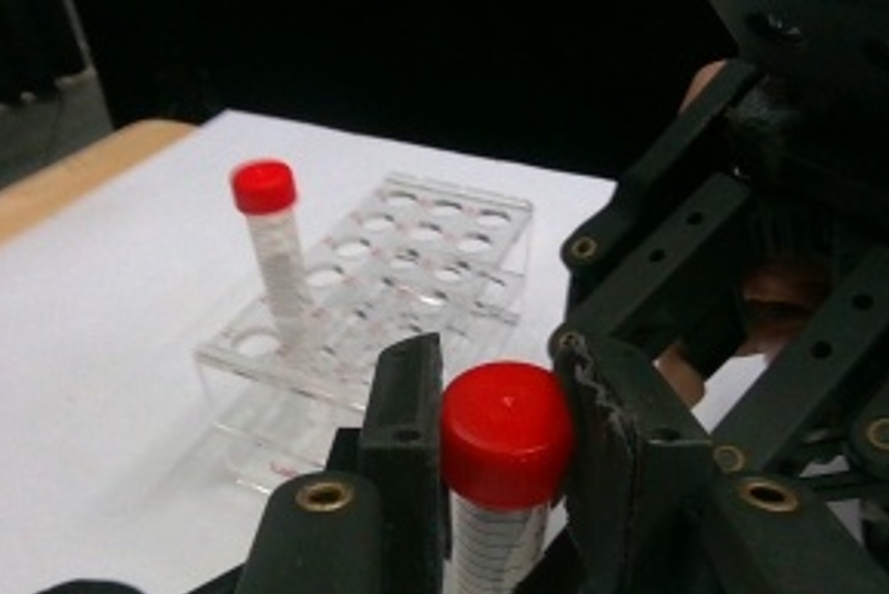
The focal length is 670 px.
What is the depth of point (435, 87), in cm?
96.5
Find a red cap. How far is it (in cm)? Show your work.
Pixel: (509, 429)
Edges: (506, 364), (506, 509)
Size in pixels = 509 - 364 = 145 px
Actual size ≈ 2.0 cm
Distance = focal length * actual size / size in pixels = 670 * 2.0 / 145 = 9.2 cm
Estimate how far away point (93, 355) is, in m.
0.345
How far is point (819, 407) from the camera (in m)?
0.102
